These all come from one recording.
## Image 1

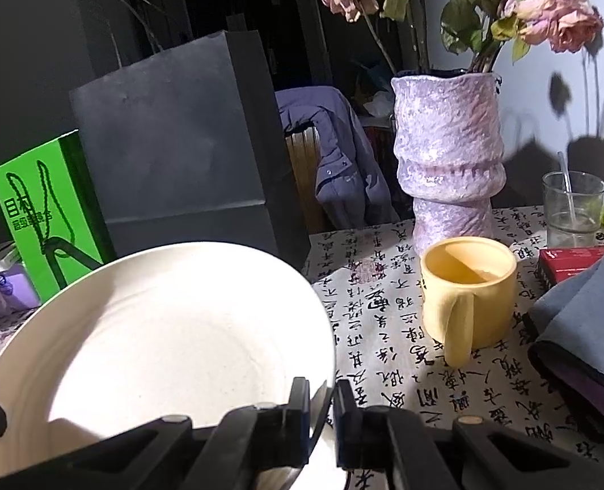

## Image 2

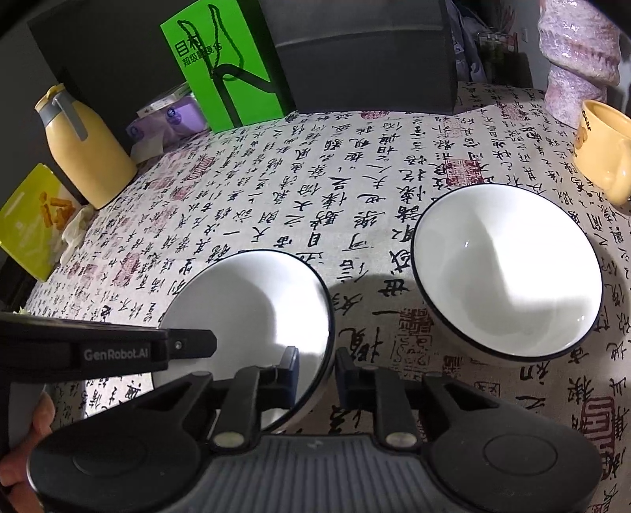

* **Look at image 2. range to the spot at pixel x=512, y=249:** 17.0 cm
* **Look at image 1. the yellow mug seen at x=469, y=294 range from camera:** 34.9 cm
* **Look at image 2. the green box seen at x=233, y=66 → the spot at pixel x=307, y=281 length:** 46.1 cm
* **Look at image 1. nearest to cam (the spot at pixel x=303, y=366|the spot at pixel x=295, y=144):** The spot at pixel x=303, y=366
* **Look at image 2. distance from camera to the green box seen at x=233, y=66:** 38.5 cm
